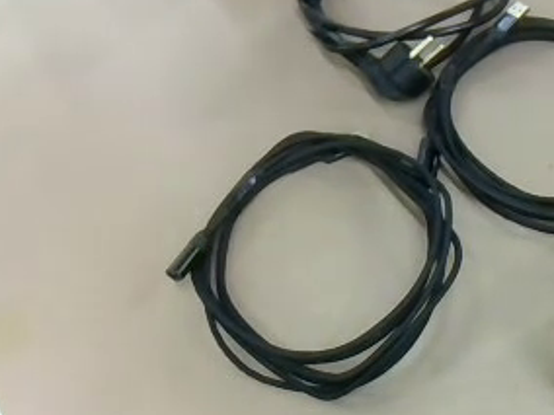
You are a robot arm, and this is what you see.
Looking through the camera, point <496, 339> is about thirty-nine centimetres away.
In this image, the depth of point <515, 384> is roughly thirty-seven centimetres.
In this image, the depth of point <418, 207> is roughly forty-four centimetres.
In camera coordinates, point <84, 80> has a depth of fifty-seven centimetres.
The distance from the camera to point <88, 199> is fifty-one centimetres.
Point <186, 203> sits forty-eight centimetres from the camera.
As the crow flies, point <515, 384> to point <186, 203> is twenty-five centimetres.
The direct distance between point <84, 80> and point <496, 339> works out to thirty-eight centimetres.
